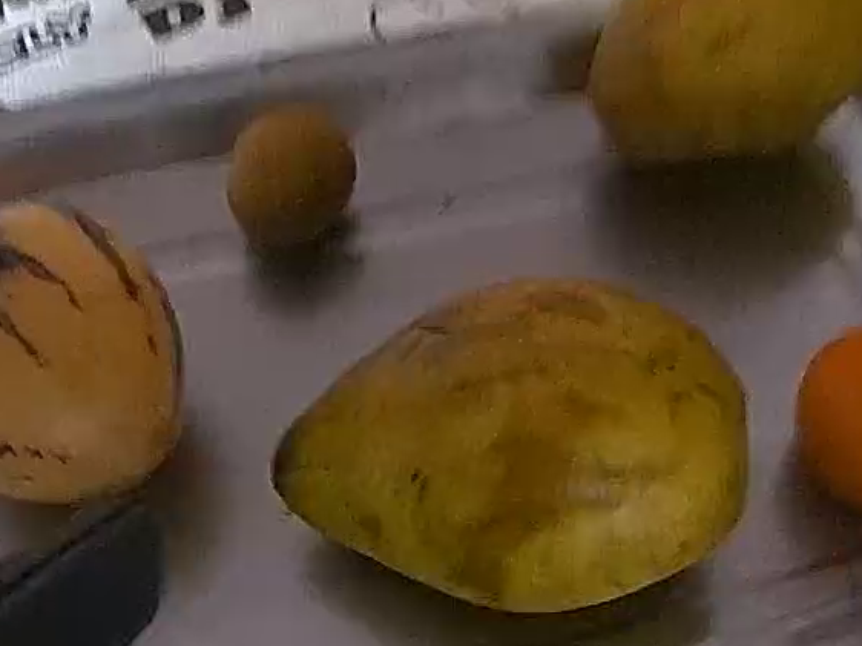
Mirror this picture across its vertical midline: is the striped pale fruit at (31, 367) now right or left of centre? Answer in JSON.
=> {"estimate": "right"}
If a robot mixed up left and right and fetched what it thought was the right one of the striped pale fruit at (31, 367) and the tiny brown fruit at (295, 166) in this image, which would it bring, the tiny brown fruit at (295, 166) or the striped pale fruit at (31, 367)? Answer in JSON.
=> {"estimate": "the striped pale fruit"}
